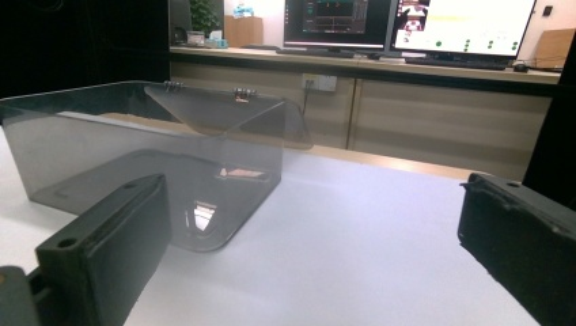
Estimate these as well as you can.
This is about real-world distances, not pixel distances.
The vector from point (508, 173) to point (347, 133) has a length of 772 mm.
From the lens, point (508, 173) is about 1372 mm away.
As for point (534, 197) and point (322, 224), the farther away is point (322, 224).
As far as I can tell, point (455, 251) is 250 mm from the camera.
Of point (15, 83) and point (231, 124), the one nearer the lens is point (231, 124).
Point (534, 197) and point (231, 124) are 341 mm apart.
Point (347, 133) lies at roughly 1544 mm from the camera.
